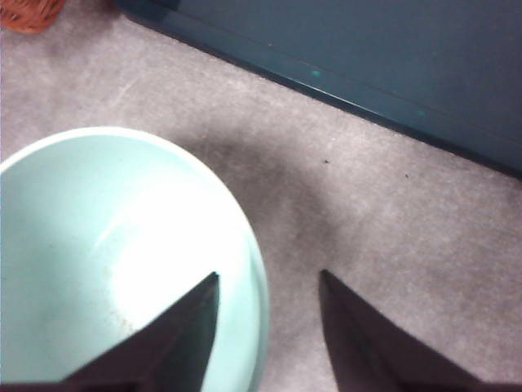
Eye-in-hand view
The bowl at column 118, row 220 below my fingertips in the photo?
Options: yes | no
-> no
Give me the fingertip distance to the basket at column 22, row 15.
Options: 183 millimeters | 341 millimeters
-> 183 millimeters
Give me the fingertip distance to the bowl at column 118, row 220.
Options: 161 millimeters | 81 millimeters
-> 81 millimeters
